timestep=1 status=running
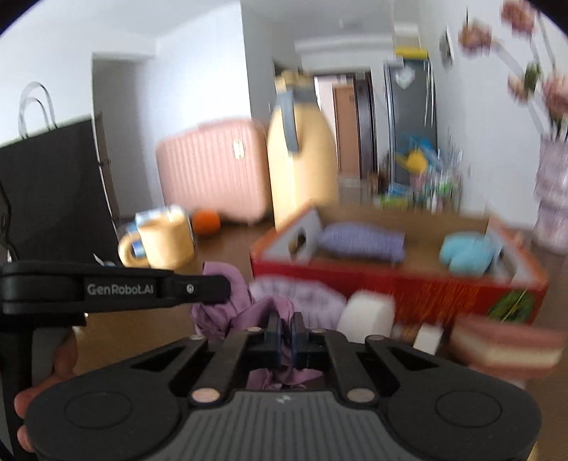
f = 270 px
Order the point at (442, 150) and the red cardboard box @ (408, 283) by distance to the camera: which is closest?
The red cardboard box @ (408, 283) is closest.

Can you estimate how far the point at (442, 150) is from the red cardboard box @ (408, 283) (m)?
Looks like 2.72 metres.

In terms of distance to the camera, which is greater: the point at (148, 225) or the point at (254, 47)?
Probably the point at (254, 47).

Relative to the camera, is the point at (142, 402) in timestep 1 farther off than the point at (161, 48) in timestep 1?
no

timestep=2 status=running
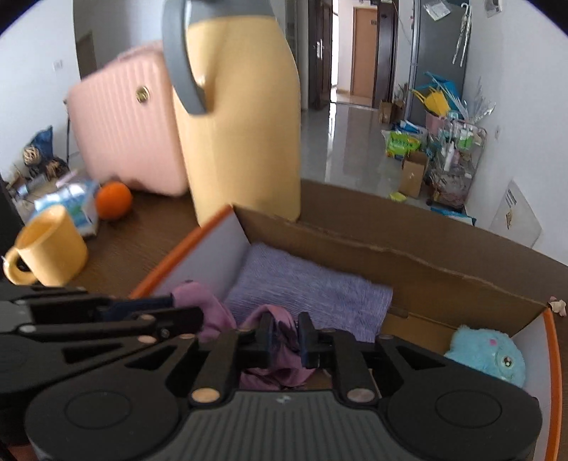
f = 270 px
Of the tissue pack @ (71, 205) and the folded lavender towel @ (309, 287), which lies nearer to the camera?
The folded lavender towel is nearer the lens.

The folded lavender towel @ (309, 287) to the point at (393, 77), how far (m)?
4.40 metres

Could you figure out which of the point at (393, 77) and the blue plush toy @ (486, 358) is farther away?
Farther: the point at (393, 77)

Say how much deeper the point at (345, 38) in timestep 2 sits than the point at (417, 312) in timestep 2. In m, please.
I'd say 3.00 metres.

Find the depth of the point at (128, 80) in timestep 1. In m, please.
Maybe 2.78 metres.

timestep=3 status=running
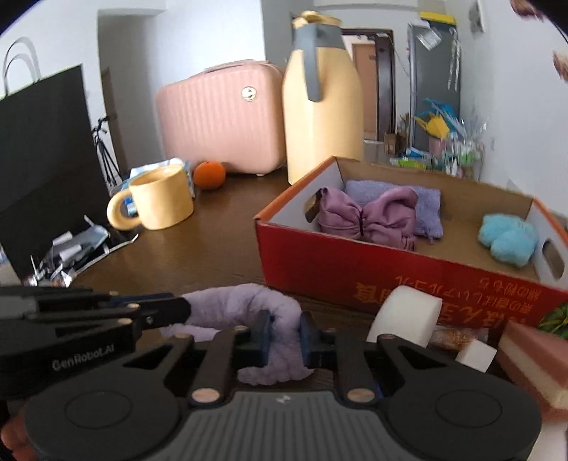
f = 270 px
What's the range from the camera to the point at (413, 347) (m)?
Looks like 0.08 metres.

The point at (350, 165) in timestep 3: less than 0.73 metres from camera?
yes

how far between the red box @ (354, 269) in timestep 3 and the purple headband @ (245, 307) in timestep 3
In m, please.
Estimated: 0.09 metres.

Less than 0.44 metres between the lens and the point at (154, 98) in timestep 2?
yes

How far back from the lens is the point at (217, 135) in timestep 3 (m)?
0.49 metres from the camera.

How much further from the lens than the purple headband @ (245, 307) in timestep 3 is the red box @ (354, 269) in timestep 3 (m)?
Around 0.03 metres deeper.

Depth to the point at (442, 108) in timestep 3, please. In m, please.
Estimated at 1.84 metres.

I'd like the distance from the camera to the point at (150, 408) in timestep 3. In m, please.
Its depth is about 0.05 metres.

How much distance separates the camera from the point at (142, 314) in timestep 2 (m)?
0.13 metres or so.

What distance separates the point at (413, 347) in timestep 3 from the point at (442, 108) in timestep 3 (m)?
Around 2.64 metres, point to point.

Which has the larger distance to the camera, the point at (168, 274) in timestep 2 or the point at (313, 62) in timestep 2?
The more distant is the point at (313, 62) in timestep 2.

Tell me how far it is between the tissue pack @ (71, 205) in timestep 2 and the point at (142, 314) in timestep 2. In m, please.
roughly 0.33 metres

